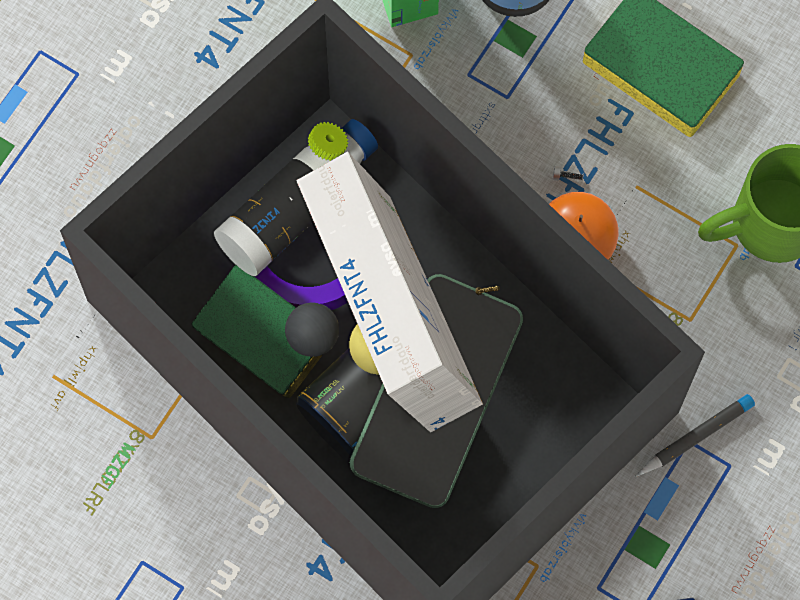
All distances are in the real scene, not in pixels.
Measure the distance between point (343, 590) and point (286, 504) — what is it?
0.078 meters

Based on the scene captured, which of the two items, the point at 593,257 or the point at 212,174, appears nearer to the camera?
the point at 593,257

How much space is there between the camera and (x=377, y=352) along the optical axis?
1698 millimetres

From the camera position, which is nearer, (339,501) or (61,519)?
(339,501)

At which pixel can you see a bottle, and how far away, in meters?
(281, 207), 1.867 meters

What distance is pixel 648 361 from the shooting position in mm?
1838

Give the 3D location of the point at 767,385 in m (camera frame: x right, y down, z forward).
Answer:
(0.280, 0.065, 1.928)

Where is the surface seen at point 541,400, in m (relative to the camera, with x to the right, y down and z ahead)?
(0.107, 0.076, 1.921)

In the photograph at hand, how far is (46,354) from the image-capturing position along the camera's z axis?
193.3 cm

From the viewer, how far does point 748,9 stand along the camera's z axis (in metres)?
2.019

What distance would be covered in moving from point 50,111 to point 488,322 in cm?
40.7

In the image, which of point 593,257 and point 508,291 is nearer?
point 593,257

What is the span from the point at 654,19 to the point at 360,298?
414mm

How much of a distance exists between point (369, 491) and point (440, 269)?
0.601 ft

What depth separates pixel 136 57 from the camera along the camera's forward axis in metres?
2.005

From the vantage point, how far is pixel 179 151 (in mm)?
1815

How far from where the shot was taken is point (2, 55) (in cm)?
200.5

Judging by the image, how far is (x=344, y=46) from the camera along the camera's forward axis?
185.5cm

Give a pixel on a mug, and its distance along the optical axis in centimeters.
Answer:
[765, 208], 196.5 centimeters
